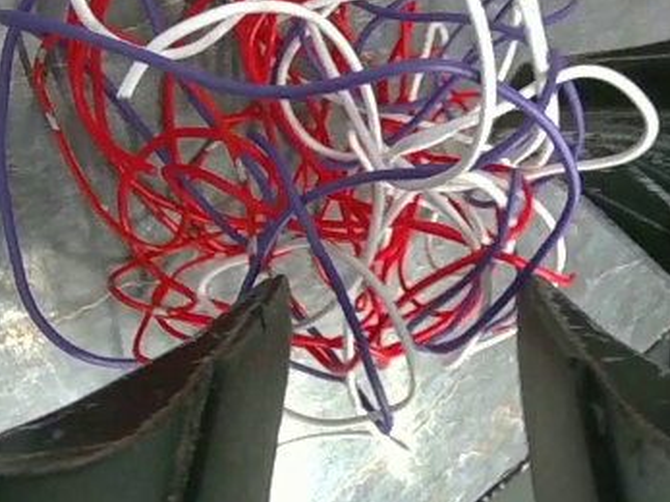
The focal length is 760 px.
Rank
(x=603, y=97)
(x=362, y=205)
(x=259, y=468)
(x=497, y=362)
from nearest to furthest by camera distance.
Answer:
(x=259, y=468) < (x=362, y=205) < (x=603, y=97) < (x=497, y=362)

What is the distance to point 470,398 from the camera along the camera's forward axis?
0.972 feet

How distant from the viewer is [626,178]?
0.209 meters

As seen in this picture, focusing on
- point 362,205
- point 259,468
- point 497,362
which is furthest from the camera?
point 497,362

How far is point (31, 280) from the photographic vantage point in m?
0.159

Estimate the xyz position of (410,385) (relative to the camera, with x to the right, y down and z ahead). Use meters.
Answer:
(0.025, 0.044, 0.252)

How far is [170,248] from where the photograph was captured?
17.6cm

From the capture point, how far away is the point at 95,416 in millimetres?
85

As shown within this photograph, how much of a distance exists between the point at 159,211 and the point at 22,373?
0.141ft

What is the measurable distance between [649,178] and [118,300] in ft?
0.468

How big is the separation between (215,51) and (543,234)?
6.76 inches

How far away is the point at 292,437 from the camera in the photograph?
230 mm

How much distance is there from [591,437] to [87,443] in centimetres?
5.2

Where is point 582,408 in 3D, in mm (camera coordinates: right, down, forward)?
(28, 18, 86)

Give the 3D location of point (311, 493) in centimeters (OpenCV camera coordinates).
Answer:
(-0.7, 7.6, 24.4)

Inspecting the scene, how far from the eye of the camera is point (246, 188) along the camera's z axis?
0.594ft

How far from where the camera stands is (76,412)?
0.289 ft

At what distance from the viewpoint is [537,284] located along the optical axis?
0.443ft

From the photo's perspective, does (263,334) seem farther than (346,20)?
No

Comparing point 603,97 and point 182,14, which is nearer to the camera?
point 182,14

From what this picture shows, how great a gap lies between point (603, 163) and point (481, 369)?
123mm

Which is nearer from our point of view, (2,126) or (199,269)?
(2,126)
